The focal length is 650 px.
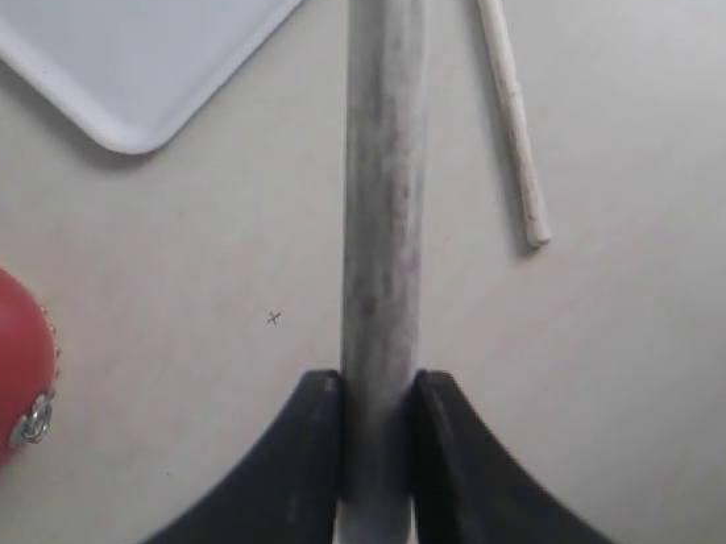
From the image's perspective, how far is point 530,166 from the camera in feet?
1.316

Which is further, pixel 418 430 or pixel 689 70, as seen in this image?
pixel 689 70

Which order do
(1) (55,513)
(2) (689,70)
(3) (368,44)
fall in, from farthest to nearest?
(2) (689,70) → (1) (55,513) → (3) (368,44)

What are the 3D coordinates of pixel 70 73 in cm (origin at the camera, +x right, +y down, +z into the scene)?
(-17.7, -12.1, 39.5)

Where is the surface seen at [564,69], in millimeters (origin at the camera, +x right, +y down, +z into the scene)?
(130, -131, 411)

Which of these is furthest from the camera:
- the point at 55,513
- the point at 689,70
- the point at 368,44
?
the point at 689,70

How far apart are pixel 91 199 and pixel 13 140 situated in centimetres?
5.9

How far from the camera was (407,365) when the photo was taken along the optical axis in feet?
0.369

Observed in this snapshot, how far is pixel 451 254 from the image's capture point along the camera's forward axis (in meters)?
0.400

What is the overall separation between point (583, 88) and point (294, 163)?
191 millimetres

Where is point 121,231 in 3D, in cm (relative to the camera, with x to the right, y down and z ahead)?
(-14.5, -2.5, 39.5)

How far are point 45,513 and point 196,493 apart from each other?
0.085m

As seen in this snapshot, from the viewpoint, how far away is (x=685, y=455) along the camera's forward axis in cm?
39.4

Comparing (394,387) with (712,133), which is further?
(712,133)

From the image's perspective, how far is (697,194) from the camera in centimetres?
40.7

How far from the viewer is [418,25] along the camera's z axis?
101mm

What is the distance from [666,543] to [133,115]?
0.409 metres

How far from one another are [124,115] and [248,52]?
3.34 inches

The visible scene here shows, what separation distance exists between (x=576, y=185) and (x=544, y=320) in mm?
88

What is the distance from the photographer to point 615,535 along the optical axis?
389 mm

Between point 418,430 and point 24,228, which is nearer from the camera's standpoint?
point 418,430

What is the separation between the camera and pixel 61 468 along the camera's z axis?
0.383 m

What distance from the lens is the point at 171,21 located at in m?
0.404
